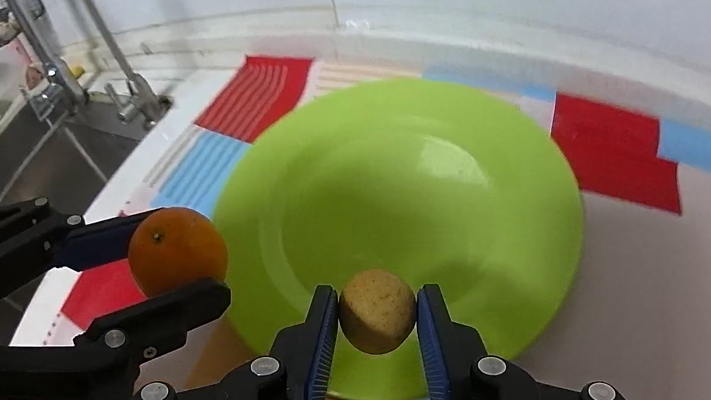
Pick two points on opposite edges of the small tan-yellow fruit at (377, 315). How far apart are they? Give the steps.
Actual size: about 2.6 cm
Opposite edges: (377, 268), (377, 354)
Size in pixels = 354 - 268 = 86 px
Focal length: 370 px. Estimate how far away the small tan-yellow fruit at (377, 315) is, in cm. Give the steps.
Distance = focal length * actual size / size in pixels = 370 * 2.6 / 86 = 11.2 cm
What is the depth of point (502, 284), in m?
0.173
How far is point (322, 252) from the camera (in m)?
0.208
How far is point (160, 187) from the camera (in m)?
0.257
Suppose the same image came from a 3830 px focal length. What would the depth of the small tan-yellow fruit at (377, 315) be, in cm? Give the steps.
Distance = focal length * actual size / size in pixels = 3830 * 2.6 / 86 = 115.8 cm
